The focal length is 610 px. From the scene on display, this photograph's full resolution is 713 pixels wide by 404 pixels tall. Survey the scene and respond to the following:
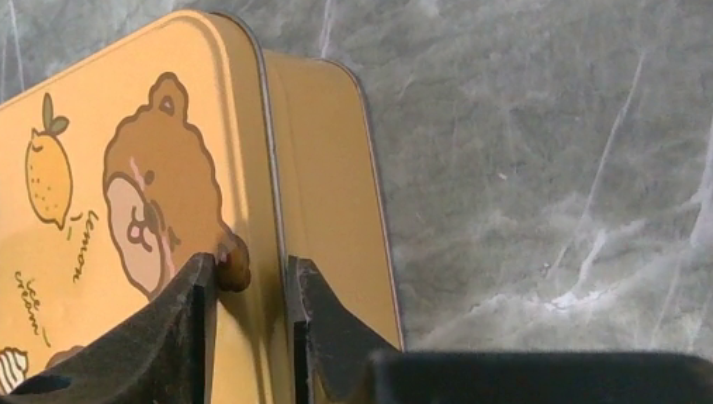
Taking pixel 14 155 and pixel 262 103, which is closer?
pixel 262 103

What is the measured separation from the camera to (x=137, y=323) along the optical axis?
0.323 feet

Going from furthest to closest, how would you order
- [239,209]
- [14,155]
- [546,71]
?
[14,155]
[546,71]
[239,209]

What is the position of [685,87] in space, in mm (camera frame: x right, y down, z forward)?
(80, -28, 159)

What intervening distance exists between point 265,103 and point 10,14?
0.227 metres

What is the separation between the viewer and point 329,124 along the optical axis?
18.0 cm

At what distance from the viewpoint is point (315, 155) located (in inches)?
6.72

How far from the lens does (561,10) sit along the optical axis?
0.561 ft

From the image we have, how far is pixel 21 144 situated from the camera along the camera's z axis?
196 mm

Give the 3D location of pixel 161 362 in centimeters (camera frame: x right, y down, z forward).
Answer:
(-2.7, 2.2, 8.2)

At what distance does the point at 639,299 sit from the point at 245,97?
0.114 m

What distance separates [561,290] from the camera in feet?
0.579

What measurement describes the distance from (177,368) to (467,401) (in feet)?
0.229

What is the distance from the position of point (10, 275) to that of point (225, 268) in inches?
4.31

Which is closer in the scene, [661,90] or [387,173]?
[661,90]

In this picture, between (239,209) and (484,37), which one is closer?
(239,209)

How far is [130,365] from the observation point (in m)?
0.081

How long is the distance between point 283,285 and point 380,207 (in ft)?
0.195

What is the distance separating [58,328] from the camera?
0.188 m

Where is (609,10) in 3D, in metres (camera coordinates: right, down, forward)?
(0.065, -0.050, 0.166)

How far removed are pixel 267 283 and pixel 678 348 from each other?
0.344ft

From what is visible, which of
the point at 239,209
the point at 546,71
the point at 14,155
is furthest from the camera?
the point at 14,155

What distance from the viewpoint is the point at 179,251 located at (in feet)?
0.505
